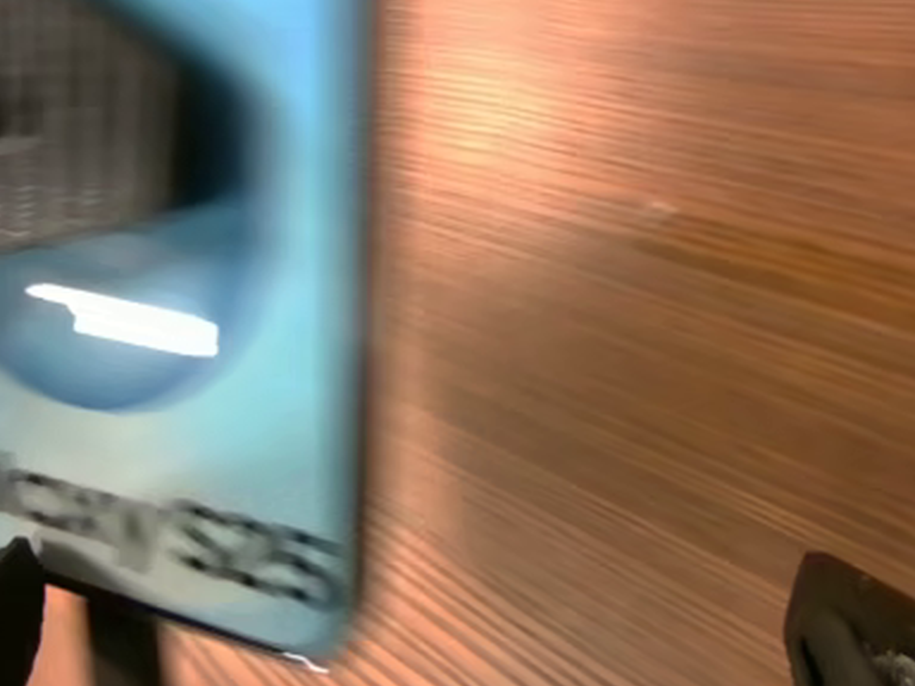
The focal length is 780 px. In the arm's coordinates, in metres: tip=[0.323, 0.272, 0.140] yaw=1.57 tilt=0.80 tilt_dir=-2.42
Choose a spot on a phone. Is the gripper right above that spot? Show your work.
Phone: pixel (120, 370)
Where the gripper would land: (415, 588)
Offset right in the image: about -0.017 m
Offset up in the image: about 0.025 m
Image right, in the arm's axes = (cos(yaw), sin(yaw)) = (cos(1.57), sin(1.57)) = (0.001, 1.000)
Image up, in the arm's axes = (-sin(yaw), cos(yaw)) = (-1.000, 0.001)
Move = offset right * image right + offset up * image up = -0.017 * (0.001, 1.000) + 0.025 * (-1.000, 0.001) = (-0.025, -0.017) m
Goal = tip + move = (0.323, 0.272) + (-0.025, -0.017) = (0.298, 0.255) m
Distance to move = sqrt((-0.025)^2 + (-0.017)^2) = 0.030 m
Lined up (within 0.02 m)? 0.030 >= 0.02, so no
